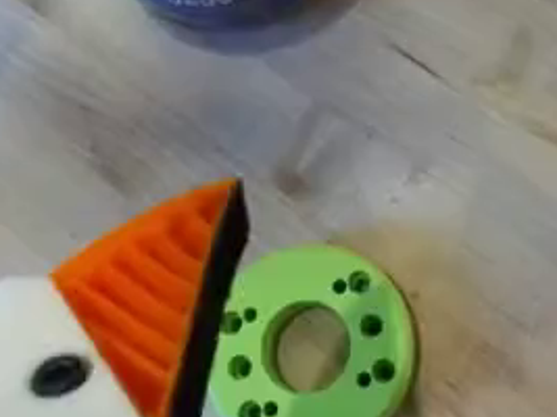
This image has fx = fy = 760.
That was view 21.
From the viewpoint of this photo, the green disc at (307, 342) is 13.4 in away.
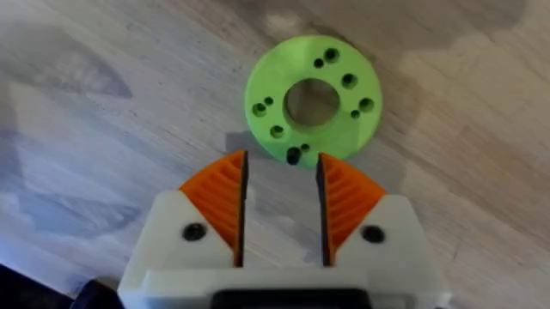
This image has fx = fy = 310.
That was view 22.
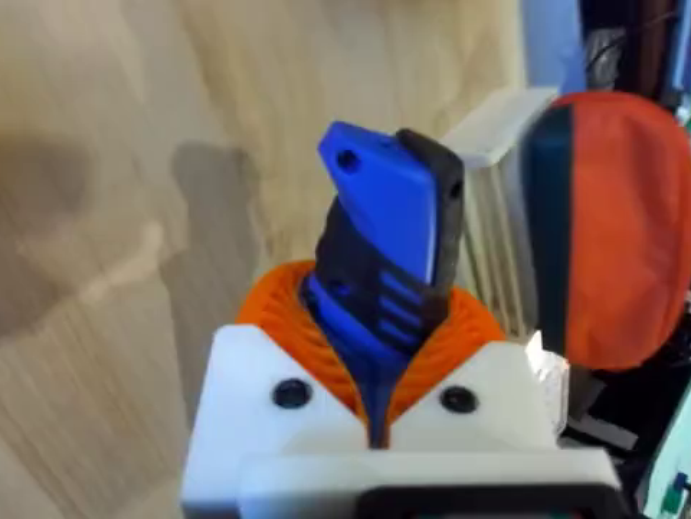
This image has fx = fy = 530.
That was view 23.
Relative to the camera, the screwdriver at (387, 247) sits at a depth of 6.5 in.
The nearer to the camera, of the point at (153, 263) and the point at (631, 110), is the point at (153, 263).
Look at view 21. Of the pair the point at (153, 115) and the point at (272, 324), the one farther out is the point at (153, 115).
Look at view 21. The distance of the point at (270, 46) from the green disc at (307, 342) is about 5.9 in.
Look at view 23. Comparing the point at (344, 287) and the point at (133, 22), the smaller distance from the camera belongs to the point at (344, 287).
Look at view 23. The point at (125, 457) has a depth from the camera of 9.6 in.
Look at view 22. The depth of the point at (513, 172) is 8.9 in.
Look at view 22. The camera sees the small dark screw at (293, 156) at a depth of 8.5 in.
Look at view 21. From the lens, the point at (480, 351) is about 12.7 in away.
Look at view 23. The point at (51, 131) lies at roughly 7.7 in from the camera.
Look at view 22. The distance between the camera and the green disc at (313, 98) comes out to 8.5 in.
